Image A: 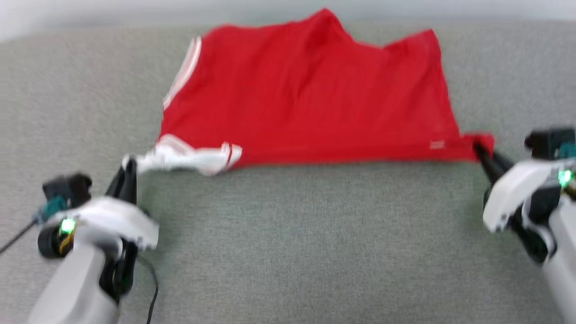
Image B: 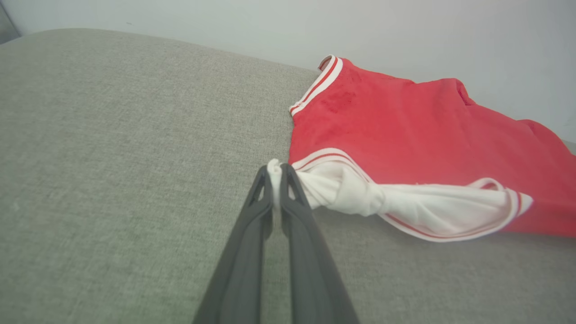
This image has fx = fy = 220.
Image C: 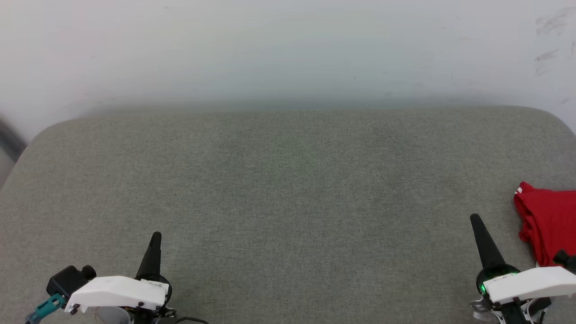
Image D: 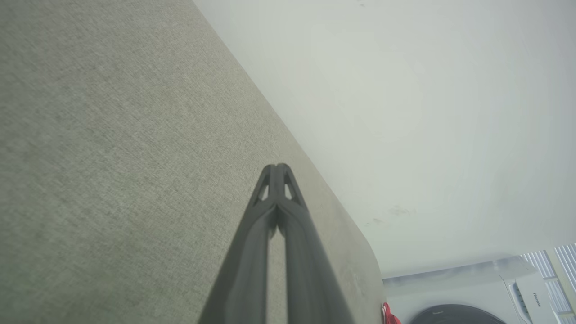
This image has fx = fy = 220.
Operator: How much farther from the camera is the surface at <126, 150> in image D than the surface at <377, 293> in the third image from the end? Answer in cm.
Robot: 3.8 cm
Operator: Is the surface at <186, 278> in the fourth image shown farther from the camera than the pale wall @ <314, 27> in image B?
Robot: no
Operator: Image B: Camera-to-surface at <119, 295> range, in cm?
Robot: 10.1 cm
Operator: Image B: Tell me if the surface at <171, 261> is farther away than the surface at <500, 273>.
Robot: no
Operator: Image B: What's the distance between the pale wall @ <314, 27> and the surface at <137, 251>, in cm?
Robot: 44.9 cm
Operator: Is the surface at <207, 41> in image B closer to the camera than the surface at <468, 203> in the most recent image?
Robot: yes
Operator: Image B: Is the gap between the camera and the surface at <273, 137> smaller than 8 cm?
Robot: no
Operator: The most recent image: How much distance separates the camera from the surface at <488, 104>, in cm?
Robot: 59.4 cm
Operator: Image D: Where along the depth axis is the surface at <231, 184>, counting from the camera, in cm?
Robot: 24.0 cm
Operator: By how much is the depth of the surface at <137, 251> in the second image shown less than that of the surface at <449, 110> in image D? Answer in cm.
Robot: 49.9 cm
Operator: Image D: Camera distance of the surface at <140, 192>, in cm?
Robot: 16.0 cm
